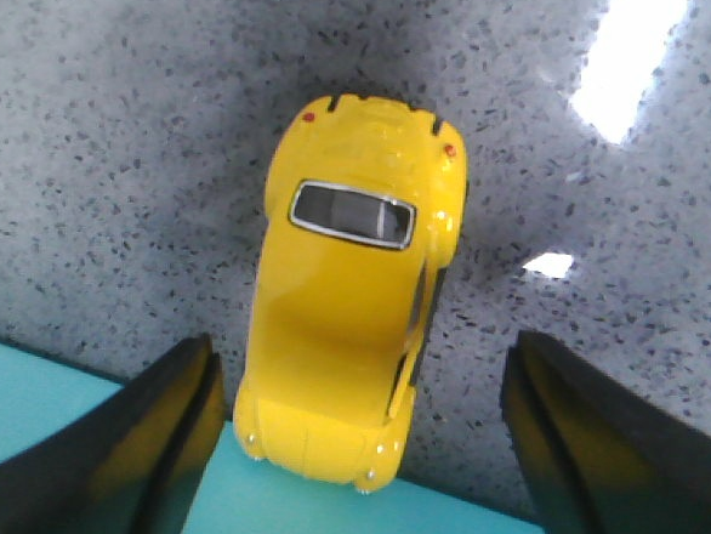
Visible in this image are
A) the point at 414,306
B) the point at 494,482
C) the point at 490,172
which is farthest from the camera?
the point at 494,482

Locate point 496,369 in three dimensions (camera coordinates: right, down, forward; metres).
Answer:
(0.039, 0.028, 0.164)

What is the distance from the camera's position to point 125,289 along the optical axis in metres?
0.180

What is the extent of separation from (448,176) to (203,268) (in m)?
0.081

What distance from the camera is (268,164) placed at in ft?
0.508

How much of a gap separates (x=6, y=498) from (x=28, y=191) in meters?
0.131

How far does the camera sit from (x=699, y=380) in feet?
0.504

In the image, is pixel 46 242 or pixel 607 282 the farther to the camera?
pixel 46 242

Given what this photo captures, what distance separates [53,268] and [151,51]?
0.246 feet

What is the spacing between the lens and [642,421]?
0.080 meters

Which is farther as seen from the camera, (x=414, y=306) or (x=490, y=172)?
(x=490, y=172)

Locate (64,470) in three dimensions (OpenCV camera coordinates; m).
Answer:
(-0.034, 0.024, 0.071)

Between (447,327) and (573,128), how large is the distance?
0.060 m

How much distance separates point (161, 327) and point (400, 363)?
0.287 ft

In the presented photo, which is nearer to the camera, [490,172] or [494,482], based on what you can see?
[490,172]

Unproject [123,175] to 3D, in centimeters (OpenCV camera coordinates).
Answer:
(-6.4, -2.5, 16.5)

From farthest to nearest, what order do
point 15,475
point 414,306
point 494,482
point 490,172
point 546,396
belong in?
point 494,482, point 490,172, point 414,306, point 546,396, point 15,475

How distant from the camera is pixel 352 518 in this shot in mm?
155

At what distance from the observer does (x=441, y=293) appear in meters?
0.159

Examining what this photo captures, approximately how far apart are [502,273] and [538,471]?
61 mm

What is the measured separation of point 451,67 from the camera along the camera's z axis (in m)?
0.136

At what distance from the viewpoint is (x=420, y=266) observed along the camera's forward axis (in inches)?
4.71

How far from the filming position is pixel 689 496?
0.212ft
